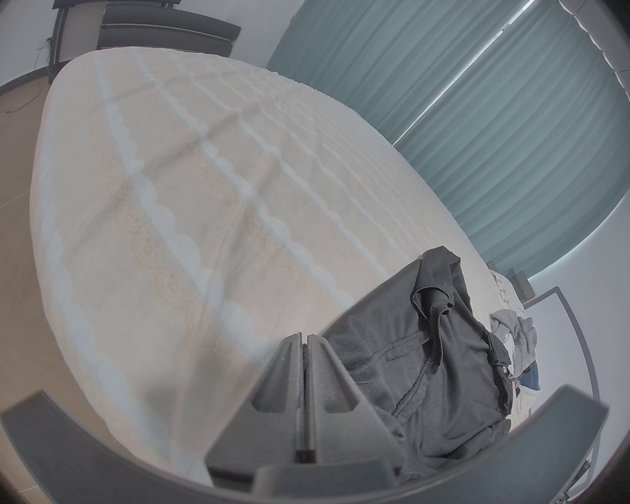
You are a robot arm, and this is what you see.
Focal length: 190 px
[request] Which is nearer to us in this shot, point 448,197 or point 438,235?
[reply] point 438,235
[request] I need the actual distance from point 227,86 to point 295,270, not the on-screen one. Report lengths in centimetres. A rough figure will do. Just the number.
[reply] 35
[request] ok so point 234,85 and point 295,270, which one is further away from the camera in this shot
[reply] point 234,85
